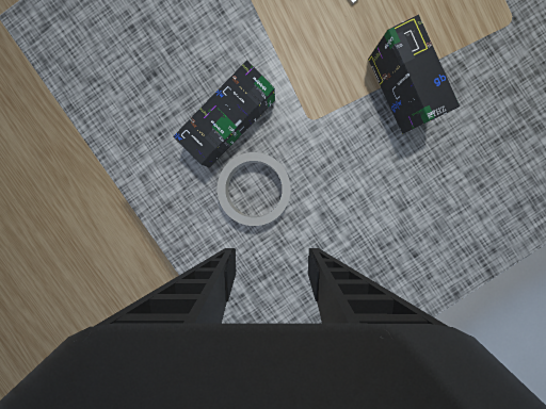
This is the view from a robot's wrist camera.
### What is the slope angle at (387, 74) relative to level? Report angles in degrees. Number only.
90

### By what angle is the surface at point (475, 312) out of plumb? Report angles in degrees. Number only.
0

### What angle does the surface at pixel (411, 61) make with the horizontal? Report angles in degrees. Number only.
0

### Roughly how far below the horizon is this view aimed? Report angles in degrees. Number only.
88

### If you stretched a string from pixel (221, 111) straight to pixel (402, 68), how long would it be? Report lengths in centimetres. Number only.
22.0

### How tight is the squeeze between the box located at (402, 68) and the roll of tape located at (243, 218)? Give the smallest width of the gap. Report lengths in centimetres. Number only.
17.0

